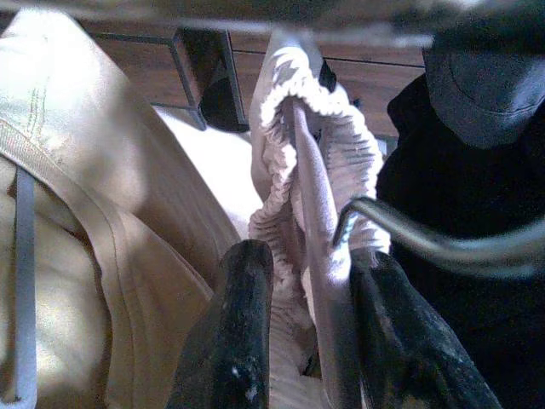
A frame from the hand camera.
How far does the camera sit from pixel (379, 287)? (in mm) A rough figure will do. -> 73 millimeters.
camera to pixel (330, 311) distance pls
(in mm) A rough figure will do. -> 82 millimeters.
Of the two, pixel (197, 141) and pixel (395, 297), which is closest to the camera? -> Pixel (395, 297).
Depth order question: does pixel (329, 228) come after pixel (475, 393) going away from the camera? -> Yep.
